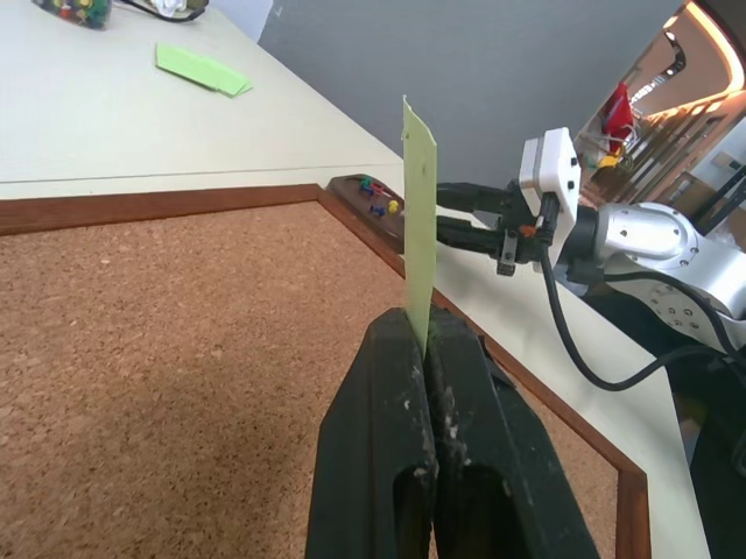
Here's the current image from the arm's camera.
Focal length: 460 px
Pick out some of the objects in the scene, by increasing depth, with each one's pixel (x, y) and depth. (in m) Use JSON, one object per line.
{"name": "green paper", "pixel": [413, 183], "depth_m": 0.083}
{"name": "cork board", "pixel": [167, 386], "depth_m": 0.153}
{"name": "brown wooden tray", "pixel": [389, 228], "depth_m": 0.375}
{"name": "green paper", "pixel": [210, 73], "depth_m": 0.470}

